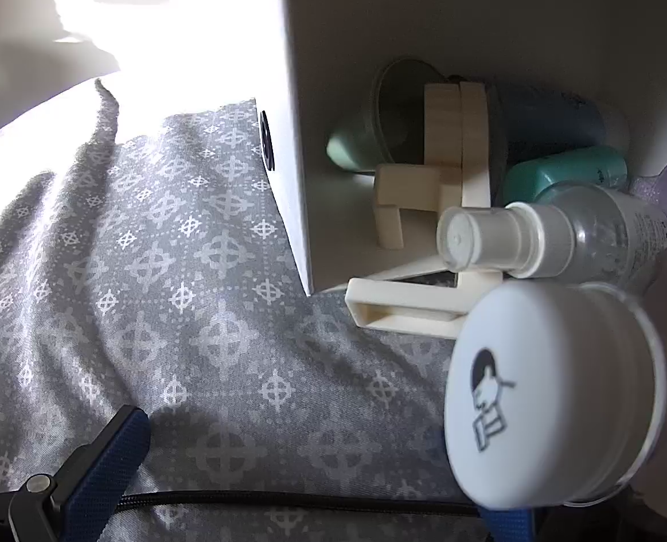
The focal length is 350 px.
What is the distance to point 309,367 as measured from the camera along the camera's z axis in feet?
0.40

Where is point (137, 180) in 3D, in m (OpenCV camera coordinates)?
(-0.129, -0.064, 0.205)

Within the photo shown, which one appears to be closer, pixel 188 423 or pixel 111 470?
pixel 111 470

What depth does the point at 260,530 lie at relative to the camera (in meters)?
0.08

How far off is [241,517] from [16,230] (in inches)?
9.10

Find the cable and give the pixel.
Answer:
[297, 499]

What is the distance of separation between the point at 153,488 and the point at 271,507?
0.130 ft

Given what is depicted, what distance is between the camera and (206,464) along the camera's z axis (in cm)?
9.5

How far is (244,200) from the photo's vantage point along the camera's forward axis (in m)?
0.19

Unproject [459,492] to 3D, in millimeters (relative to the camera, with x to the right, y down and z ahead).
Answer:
(43, 69, 91)

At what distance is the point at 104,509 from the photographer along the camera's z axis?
0.06 metres

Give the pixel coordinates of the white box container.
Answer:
(291, 116)

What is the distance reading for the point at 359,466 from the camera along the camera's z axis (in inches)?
3.84

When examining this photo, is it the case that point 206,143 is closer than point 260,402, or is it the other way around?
point 260,402

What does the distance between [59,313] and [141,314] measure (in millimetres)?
45

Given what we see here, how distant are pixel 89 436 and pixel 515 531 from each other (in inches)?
5.39

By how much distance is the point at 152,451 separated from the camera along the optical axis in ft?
0.31

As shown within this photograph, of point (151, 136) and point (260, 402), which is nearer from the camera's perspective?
point (260, 402)

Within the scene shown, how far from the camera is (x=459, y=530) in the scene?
8.2cm
